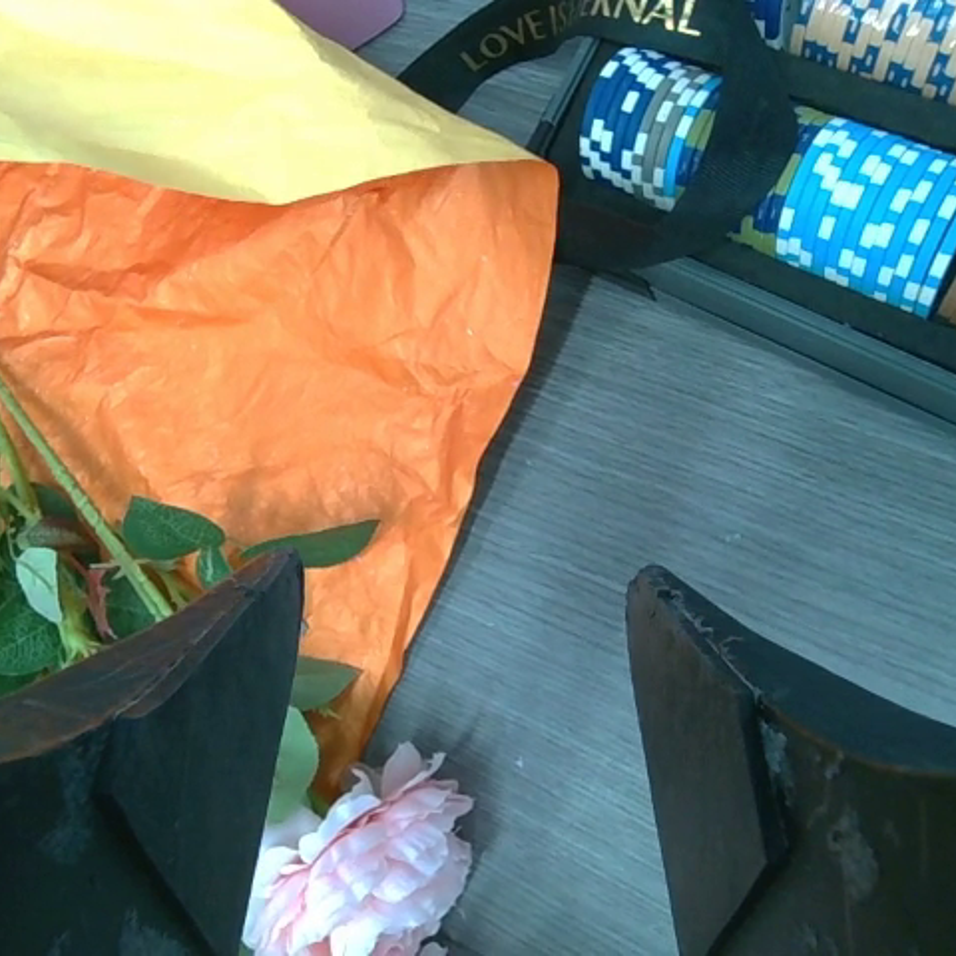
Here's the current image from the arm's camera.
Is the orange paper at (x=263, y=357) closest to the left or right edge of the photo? left
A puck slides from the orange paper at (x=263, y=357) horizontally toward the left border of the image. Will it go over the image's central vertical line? no
